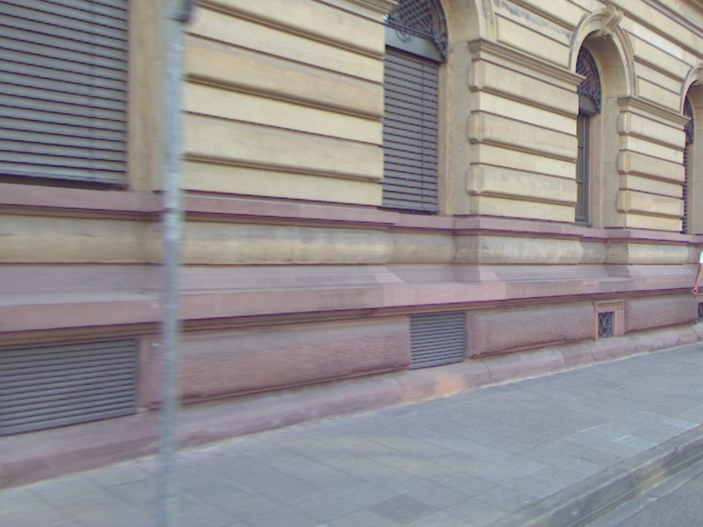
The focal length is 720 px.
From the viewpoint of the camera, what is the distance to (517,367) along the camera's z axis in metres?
7.61

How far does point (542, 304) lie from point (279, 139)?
3.95 metres

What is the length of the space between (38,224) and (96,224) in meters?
0.38

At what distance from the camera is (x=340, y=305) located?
601cm

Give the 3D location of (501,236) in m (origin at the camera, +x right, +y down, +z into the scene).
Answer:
(1.64, -0.28, 7.70)

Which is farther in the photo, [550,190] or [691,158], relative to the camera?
[691,158]

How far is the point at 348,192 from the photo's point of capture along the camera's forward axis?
6317mm

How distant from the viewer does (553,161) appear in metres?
8.49

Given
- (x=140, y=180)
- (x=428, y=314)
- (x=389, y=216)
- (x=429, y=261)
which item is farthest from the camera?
(x=429, y=261)

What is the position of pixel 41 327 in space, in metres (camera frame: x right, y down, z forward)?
(-1.79, 0.36, 4.53)

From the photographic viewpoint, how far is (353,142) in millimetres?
6310

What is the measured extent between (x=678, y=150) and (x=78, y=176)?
30.0ft

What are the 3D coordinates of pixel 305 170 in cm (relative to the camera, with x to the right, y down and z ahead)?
(-36, -74, 604)

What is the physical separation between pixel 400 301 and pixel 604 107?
5.39 m

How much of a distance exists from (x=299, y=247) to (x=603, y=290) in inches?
191

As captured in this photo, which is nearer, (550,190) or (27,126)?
(27,126)

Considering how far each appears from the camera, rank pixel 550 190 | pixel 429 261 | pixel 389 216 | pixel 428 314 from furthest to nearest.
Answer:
pixel 550 190, pixel 429 261, pixel 428 314, pixel 389 216

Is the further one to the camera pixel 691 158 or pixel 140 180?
pixel 691 158

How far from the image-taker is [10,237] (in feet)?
15.8

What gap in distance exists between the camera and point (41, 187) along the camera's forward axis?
4.90m

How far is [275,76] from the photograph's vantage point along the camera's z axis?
5752 millimetres

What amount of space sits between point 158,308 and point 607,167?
733cm

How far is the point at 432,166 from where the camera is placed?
25.3 ft
